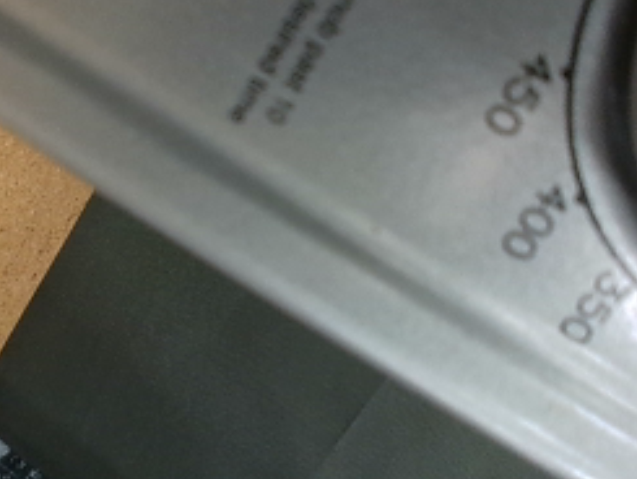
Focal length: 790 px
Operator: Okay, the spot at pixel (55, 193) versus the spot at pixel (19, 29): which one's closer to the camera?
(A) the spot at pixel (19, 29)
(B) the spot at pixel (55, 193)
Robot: A
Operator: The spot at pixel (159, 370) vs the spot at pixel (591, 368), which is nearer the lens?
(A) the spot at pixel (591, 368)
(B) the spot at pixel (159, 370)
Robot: A
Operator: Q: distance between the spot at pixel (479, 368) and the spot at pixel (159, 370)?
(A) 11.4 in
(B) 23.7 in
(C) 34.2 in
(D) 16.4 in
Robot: D
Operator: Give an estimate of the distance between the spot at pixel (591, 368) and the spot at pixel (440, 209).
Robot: 0.7 in
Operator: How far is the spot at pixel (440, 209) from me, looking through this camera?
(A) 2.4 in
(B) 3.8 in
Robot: A
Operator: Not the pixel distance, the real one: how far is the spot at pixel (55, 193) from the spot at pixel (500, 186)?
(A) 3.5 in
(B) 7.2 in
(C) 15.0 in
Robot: C
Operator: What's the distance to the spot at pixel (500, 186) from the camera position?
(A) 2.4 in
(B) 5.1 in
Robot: A
